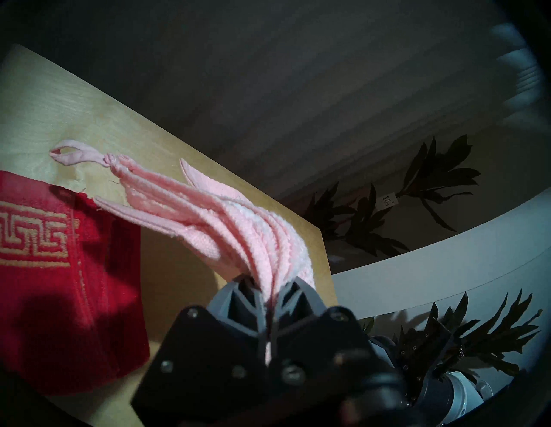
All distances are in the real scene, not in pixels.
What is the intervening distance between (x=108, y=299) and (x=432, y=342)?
28.4 centimetres

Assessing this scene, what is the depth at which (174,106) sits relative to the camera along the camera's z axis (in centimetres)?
85.2

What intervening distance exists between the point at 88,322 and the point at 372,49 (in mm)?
1060

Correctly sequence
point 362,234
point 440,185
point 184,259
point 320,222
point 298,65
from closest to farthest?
point 184,259 < point 298,65 < point 440,185 < point 362,234 < point 320,222

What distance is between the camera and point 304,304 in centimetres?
9.2

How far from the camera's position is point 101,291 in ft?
0.538

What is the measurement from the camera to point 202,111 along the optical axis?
2.914ft

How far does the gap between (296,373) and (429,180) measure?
4.369 ft

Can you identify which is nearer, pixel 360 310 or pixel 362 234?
pixel 360 310

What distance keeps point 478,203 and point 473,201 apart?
0.099 feet

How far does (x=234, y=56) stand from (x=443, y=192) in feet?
4.108

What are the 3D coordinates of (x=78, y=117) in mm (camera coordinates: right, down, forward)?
(-253, -124, 222)

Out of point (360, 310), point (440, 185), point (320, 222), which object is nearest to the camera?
point (360, 310)

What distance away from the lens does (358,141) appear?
1.107 metres

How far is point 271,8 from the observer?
1.896ft

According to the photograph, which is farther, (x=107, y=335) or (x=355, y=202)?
(x=355, y=202)

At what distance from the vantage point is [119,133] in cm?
27.0

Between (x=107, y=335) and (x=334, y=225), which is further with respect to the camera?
(x=334, y=225)

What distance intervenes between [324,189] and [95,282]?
1.392 meters

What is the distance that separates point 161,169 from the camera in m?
0.312

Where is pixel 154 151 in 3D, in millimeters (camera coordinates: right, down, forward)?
(-185, -96, 314)

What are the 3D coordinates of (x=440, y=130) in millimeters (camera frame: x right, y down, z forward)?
(980, -474, 1071)

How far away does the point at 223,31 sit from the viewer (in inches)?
24.62
